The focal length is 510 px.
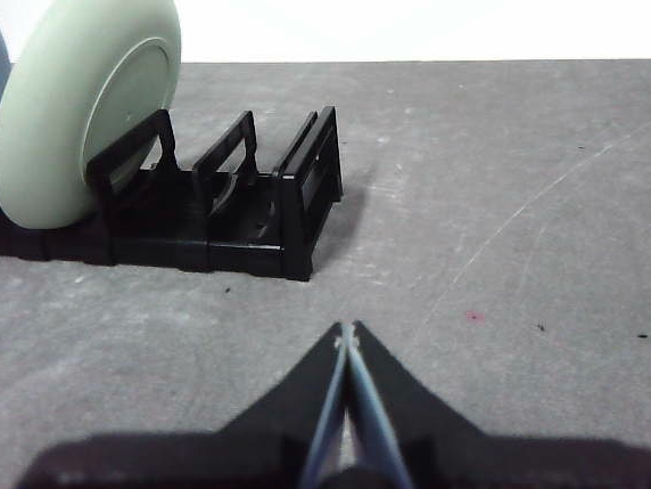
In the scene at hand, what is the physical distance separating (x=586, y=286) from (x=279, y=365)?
193mm

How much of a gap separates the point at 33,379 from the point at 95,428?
5.9cm

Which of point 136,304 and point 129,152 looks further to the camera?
point 129,152

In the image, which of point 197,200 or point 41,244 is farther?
point 41,244

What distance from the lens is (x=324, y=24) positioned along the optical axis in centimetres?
74.4

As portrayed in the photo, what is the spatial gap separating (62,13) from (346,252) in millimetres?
221

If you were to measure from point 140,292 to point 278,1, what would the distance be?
1.803 ft

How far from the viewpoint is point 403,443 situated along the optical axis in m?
0.07

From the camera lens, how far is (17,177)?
303mm

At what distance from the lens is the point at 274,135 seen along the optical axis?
0.56 meters

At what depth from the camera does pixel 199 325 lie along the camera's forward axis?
1.048 ft

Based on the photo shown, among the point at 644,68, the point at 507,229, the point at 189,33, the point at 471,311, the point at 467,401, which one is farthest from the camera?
the point at 189,33

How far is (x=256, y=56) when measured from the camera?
2.618 ft

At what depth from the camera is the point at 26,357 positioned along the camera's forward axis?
12.17 inches

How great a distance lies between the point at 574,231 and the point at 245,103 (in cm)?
43.1

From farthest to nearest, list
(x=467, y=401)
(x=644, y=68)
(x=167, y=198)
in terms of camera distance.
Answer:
1. (x=644, y=68)
2. (x=167, y=198)
3. (x=467, y=401)

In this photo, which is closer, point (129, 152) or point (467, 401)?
point (467, 401)

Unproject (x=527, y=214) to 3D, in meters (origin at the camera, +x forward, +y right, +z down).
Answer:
(0.384, 0.153, -0.022)

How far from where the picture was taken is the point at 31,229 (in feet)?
1.27

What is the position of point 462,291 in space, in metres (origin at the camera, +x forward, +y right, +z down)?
(0.322, 0.087, 0.030)

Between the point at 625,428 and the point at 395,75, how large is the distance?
55.1cm

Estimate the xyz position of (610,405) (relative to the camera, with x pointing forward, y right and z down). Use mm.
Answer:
(244, 137, 77)

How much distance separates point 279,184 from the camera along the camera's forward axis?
1.014ft
